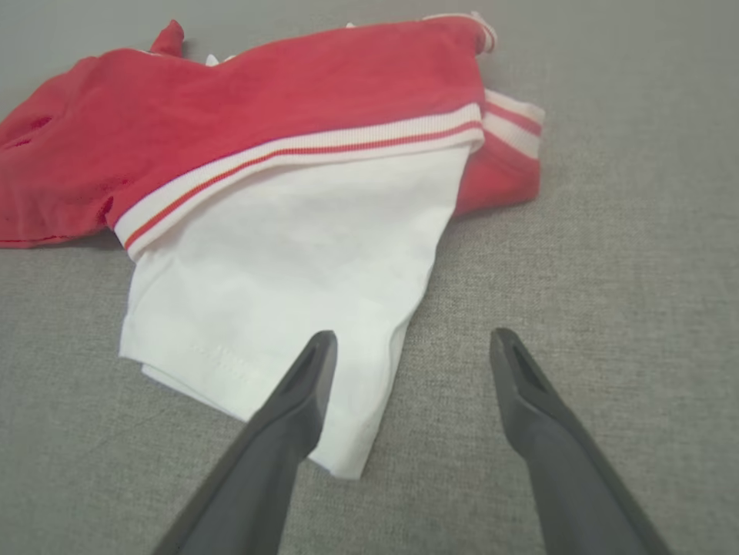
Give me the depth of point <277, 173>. Around 0.141 m
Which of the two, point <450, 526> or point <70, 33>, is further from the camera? Point <70, 33>
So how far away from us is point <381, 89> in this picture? Around 0.146 m
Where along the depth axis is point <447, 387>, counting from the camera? Around 0.114 m
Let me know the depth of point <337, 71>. Around 0.157 m
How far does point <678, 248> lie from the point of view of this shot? Around 0.112 m
